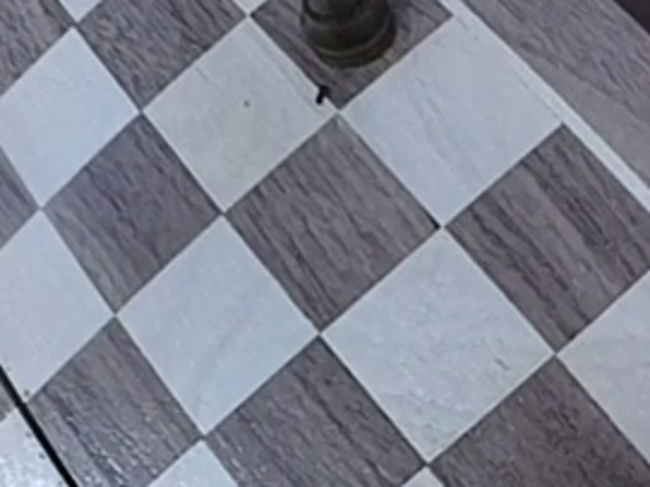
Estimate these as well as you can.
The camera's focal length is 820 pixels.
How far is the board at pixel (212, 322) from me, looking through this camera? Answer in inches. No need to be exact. 6 in.
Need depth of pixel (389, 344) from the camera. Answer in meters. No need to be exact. 0.14 m.
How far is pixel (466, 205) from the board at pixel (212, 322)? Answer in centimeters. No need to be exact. 5 cm.
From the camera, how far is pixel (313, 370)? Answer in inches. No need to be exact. 6 in.
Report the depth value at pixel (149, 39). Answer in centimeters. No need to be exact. 17 cm.
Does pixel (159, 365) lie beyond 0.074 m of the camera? Yep.
